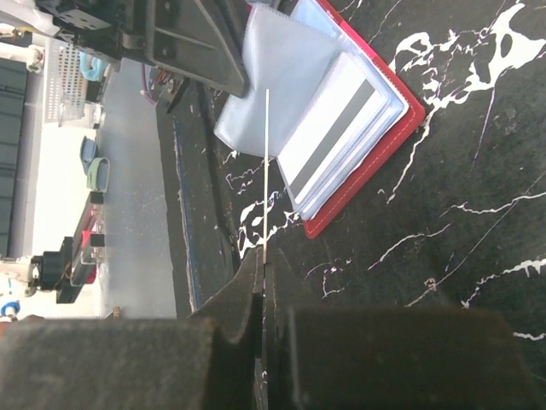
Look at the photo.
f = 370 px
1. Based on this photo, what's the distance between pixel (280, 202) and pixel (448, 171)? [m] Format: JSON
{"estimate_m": 0.134}
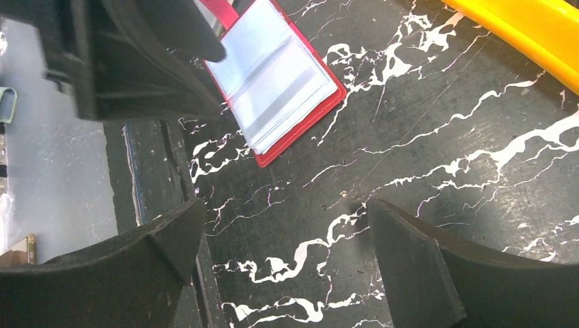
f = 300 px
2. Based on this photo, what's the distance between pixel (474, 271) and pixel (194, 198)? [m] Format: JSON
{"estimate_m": 0.304}
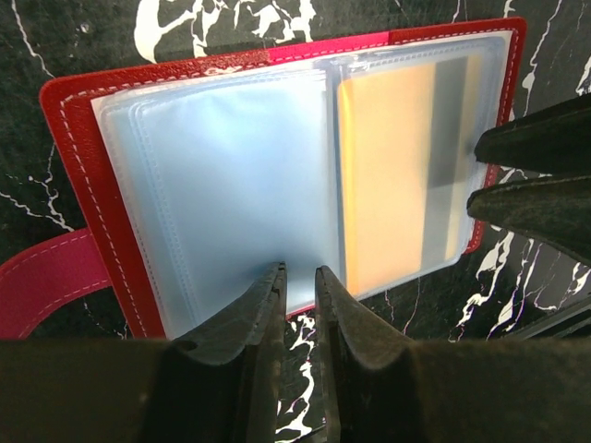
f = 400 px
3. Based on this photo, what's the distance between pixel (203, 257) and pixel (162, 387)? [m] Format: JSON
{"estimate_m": 0.089}
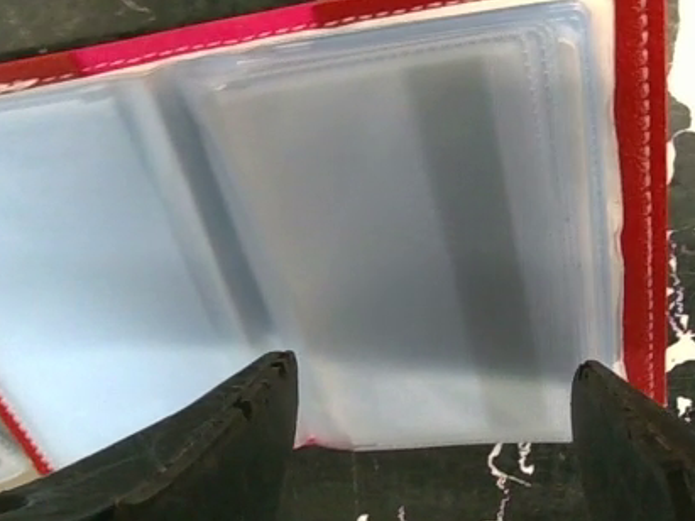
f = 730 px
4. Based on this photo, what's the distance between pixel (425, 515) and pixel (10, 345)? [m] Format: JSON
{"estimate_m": 0.113}
